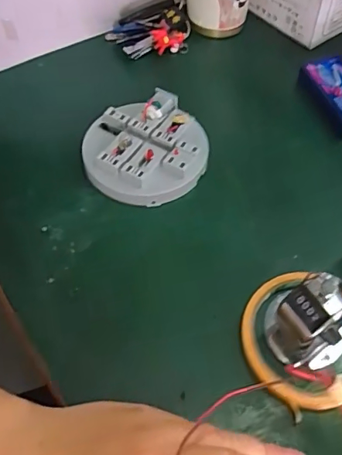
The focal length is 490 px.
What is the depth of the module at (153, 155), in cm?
41.1
